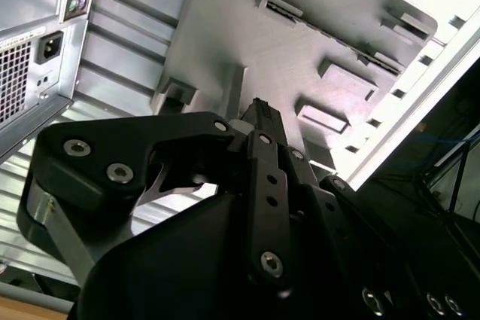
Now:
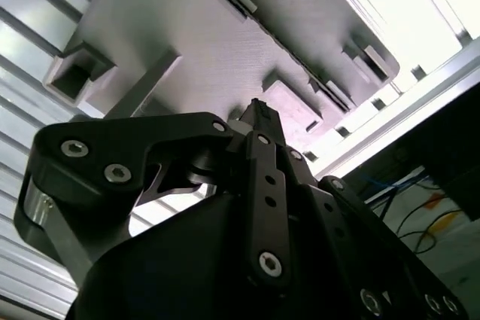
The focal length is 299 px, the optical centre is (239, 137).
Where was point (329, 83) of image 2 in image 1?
[376, 54]
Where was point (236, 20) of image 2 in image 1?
[287, 27]
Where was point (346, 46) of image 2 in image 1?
[383, 19]
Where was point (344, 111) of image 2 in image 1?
[396, 74]
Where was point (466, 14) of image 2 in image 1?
out of view
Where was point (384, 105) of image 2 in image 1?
[432, 60]
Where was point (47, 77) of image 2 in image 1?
[154, 111]
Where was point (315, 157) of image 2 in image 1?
[378, 123]
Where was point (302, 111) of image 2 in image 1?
[358, 85]
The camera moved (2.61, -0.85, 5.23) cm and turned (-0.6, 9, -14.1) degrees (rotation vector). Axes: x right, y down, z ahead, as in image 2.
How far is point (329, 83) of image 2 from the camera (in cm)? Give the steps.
Same point in image 1: (376, 54)
Lens distortion: small
Without the rotation = (376, 54) rotated by (0.6, -9, 14.1) degrees = (338, 84)
Parallax in x = 338 - 329 = 9 px, too small to triangulate
Depth ≈ 22.4 cm
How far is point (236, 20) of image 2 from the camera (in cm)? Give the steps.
Same point in image 1: (287, 27)
Lens distortion: small
Without the rotation = (287, 27) rotated by (0.6, -9, 14.1) degrees = (265, 35)
Parallax in x = 265 - 236 = 29 px
Pixels from centre = 265 - 239 = 26 px
Depth = (focal length * move right - pixels from centre * move ahead) / parallax = (299 * 2.61 - 26 * 5.23) / 29 = (780.39 - 135.98) / 29 = 644.41 / 29 = 22.2 cm
